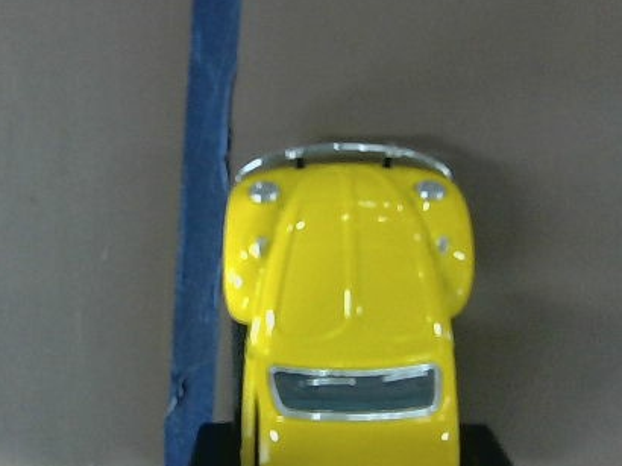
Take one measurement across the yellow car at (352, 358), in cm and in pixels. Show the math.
Actual span ~ 3.8 cm
Edges: (243, 358), (452, 358)
Apparent span = 452 - 243 = 209 px
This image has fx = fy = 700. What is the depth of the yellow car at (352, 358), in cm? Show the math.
Depth = focal length * actual span / apparent span = 700 * 3.8 / 209 = 12.7 cm
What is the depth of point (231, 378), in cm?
16.1
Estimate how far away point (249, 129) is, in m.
0.15
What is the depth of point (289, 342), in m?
0.13
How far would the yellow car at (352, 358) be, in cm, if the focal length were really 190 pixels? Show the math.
Depth = focal length * actual span / apparent span = 190 * 3.8 / 209 = 3.5 cm
